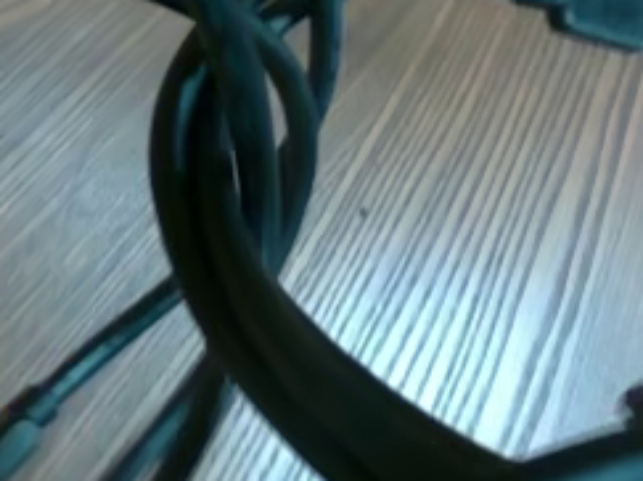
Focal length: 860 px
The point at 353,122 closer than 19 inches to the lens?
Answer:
yes
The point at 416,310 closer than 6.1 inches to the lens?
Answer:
no
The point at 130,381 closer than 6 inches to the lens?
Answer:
no
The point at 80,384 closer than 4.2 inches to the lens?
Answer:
no
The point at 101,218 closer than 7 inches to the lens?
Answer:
no
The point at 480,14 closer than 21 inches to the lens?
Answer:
yes
